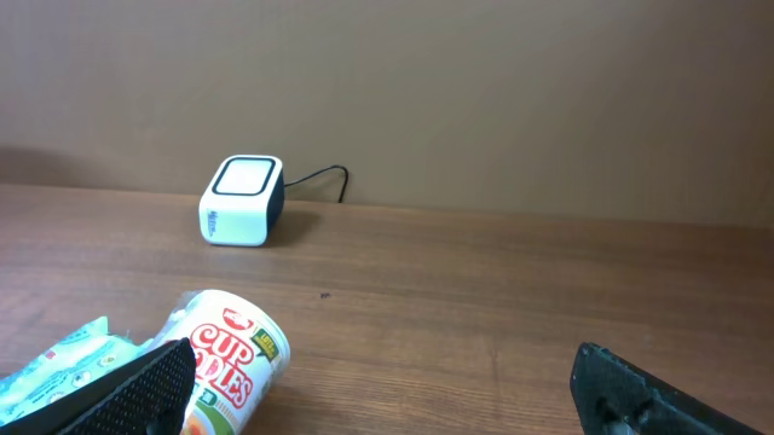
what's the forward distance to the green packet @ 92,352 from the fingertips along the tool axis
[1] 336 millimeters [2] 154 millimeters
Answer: 2
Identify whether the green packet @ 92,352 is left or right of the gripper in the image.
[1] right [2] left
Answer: 2
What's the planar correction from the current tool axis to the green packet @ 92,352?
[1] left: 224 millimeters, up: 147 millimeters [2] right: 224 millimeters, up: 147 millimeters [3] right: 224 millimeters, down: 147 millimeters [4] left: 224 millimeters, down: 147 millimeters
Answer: 4
